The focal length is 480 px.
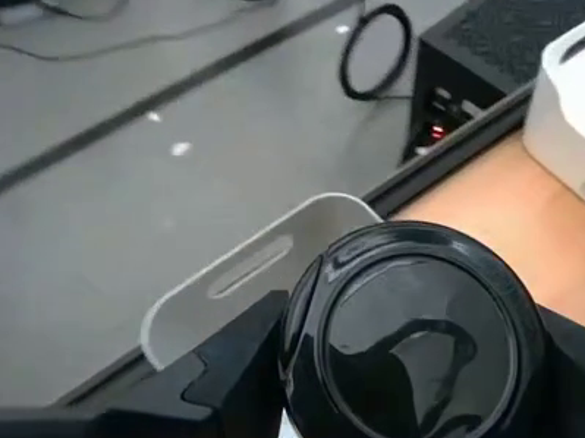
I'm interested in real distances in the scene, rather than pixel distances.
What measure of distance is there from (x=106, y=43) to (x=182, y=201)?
0.795 metres

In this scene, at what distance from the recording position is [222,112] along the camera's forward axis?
1.556 metres

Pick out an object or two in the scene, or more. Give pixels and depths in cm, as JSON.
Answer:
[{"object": "black lid", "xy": [411, 353], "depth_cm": 7.4}]

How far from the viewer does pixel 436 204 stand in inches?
13.73

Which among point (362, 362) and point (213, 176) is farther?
point (213, 176)

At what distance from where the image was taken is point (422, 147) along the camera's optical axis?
100.0 cm

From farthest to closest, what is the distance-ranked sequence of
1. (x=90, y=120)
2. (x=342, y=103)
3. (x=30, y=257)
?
(x=90, y=120)
(x=342, y=103)
(x=30, y=257)

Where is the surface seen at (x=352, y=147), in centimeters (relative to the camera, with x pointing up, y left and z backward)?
(21.3, -18.1, -141.2)

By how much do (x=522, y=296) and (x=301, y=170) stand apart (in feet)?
4.353

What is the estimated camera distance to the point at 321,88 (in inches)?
61.03

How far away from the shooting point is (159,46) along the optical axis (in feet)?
5.784

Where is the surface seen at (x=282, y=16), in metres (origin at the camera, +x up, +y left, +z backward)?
(0.735, 0.033, -1.762)

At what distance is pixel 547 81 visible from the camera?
30.5 cm

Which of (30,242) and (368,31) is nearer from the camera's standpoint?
(30,242)

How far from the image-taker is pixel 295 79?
5.205ft

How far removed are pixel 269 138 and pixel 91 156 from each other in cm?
55.1

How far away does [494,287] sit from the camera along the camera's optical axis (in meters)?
0.077

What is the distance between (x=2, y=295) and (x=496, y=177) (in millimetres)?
1355
